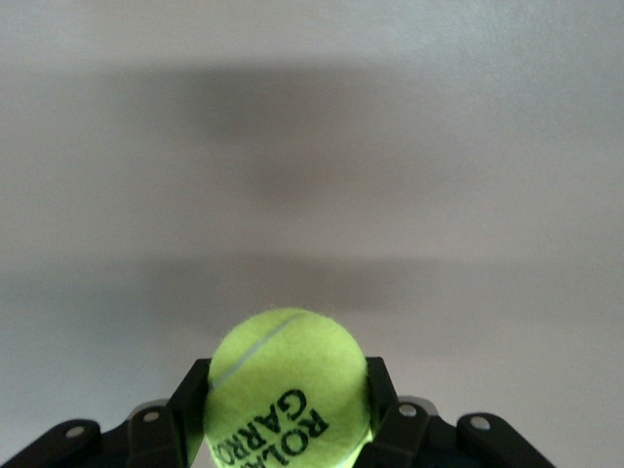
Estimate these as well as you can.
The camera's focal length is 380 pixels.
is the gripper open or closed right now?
it's partly open, with its fingers closed around the sides of a ball.
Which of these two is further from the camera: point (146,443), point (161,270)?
point (161,270)
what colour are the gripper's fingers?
black
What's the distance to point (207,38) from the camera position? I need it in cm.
17.2
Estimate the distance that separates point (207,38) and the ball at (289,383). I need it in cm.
15.3
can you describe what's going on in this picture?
a black two-fingered gripper is holding a yellow-green tennis ball with dark lettering on it at the bottom of the view. behind it is a plain greyish surface with soft, blurry shadows. nothing else stands out in the scene.
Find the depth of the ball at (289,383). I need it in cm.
12.1
